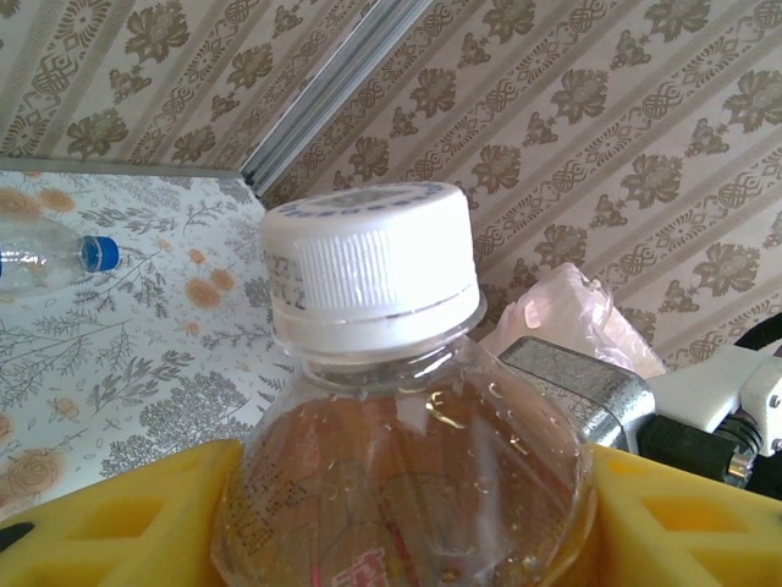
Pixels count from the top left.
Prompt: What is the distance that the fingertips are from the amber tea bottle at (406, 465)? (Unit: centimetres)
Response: 2.1 centimetres in a straight line.

